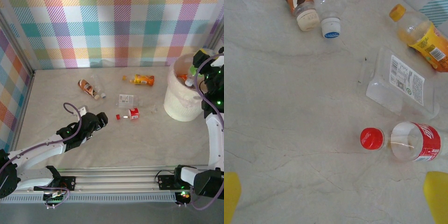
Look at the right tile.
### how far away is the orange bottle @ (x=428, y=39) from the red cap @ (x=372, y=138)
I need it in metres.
about 0.293 m

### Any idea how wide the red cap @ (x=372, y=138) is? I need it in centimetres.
about 3.2 cm

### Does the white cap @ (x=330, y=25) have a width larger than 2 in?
nope

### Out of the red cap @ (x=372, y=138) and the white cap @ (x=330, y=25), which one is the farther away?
the white cap

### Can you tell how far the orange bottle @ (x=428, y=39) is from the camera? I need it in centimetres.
about 39.4 cm

